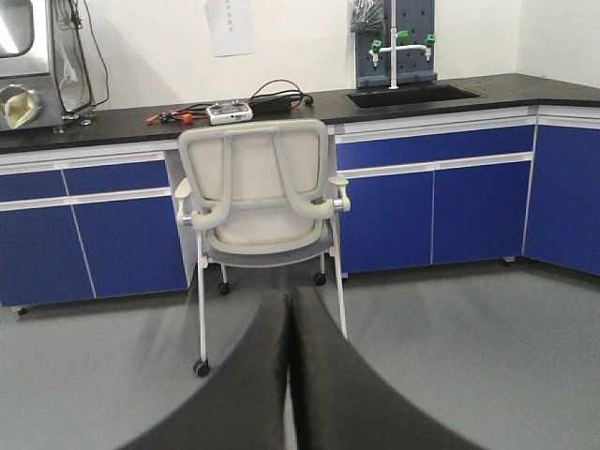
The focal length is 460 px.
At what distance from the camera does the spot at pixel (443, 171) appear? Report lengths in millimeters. 1840 mm.
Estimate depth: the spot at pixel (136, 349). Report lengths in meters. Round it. 1.73 m.
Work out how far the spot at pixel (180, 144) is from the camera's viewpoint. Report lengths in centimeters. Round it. 131 cm.
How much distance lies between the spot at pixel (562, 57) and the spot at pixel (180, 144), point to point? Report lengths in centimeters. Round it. 173 cm.
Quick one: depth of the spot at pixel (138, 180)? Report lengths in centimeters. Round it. 177 cm.
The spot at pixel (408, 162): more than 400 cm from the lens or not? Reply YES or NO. NO.
